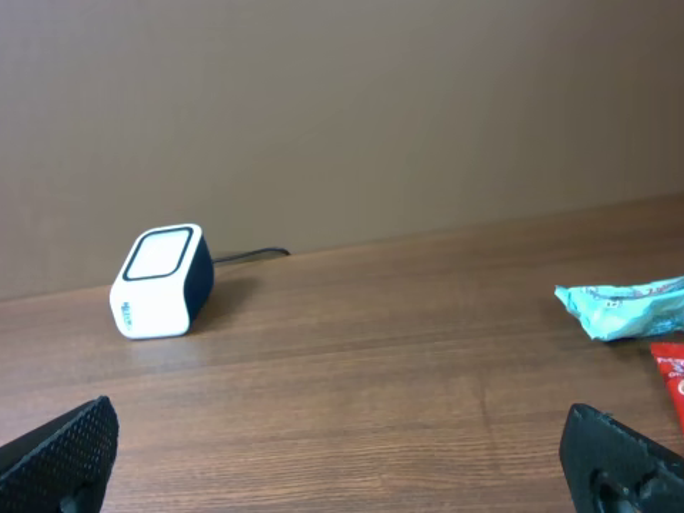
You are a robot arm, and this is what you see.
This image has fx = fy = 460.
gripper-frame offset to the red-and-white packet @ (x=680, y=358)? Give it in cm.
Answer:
Move the gripper 24.4 cm right, 13.3 cm down and 19.9 cm forward.
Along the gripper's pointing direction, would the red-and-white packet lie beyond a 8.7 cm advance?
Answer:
Yes.
